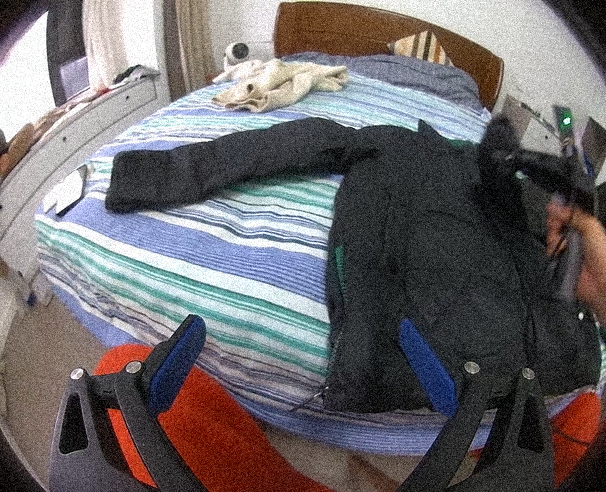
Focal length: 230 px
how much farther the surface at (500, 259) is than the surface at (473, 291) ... 3.4 cm
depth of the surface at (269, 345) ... 18.5 cm
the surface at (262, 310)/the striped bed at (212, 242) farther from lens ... the striped bed at (212, 242)
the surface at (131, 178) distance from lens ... 25.4 cm
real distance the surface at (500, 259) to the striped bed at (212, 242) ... 33.8 cm
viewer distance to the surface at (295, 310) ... 19.1 cm
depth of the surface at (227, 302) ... 19.6 cm
